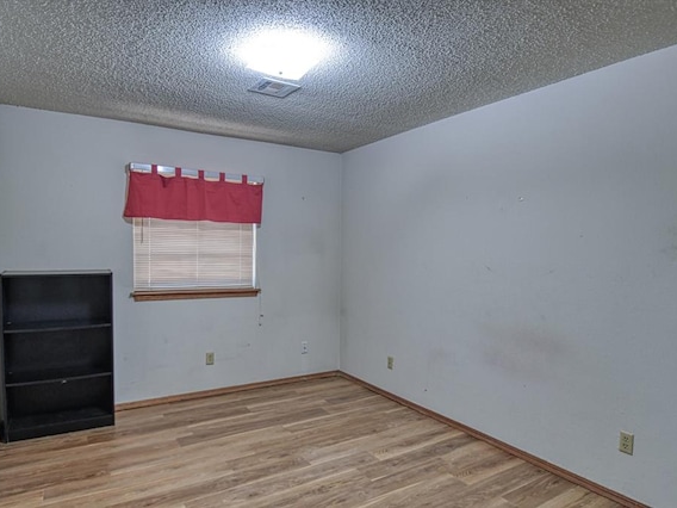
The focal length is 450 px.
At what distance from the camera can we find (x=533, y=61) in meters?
2.36

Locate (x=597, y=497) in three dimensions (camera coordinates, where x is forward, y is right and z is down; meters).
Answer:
(2.40, 1.41, 1.33)

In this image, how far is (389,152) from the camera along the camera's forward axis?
4099 millimetres

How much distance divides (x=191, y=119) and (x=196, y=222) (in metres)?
0.90

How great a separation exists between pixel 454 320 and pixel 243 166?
238 centimetres

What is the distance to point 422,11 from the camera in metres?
1.86

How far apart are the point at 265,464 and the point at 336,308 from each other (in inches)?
86.4

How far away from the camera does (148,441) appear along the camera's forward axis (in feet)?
10.2

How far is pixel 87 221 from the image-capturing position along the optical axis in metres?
3.57

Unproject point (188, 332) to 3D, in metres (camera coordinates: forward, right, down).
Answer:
(3.98, -1.32, 0.69)

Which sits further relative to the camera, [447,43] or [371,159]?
[371,159]

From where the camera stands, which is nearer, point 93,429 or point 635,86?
point 635,86

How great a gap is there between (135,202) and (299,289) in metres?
1.74

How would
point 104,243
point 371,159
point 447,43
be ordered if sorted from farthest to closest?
1. point 371,159
2. point 104,243
3. point 447,43

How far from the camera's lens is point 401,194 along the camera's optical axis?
3948mm

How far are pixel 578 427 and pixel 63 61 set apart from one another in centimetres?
356

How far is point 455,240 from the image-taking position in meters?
3.40

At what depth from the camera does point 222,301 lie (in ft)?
13.6

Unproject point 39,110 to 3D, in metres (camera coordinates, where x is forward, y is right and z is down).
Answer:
(3.38, -2.22, -1.07)

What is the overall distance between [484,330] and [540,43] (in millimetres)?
1869

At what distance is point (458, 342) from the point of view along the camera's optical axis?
11.1ft

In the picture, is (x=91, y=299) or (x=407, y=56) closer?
(x=407, y=56)

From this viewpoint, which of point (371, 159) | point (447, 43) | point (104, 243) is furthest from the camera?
point (371, 159)
